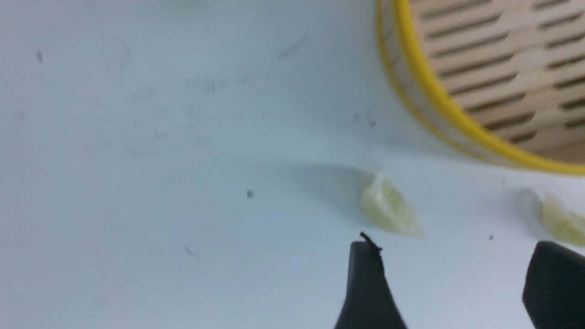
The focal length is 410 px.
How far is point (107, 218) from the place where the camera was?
0.303 meters

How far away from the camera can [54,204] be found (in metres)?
0.303

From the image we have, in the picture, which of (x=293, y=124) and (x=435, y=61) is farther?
(x=293, y=124)

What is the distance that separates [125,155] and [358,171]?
171 millimetres

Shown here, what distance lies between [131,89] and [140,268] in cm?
13.2

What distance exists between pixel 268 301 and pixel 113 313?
0.114m

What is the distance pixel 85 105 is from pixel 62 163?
1.78 inches

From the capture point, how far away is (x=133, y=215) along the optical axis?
303 mm

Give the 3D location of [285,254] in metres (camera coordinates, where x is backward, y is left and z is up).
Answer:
(-0.305, 0.007, -0.063)

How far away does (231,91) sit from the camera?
30.3 centimetres

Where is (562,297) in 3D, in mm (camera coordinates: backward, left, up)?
(-97, -63, -30)

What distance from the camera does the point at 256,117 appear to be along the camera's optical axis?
0.303 meters

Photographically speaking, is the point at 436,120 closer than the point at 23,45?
Yes

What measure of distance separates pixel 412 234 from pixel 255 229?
0.117 m

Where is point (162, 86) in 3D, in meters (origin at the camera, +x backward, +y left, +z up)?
(-0.303, 0.097, 0.061)

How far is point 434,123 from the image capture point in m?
0.278

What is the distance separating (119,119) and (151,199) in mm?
62

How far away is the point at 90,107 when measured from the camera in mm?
302

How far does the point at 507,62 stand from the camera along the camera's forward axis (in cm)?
26.4

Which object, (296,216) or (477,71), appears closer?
(477,71)

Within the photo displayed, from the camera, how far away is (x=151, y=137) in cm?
30.3
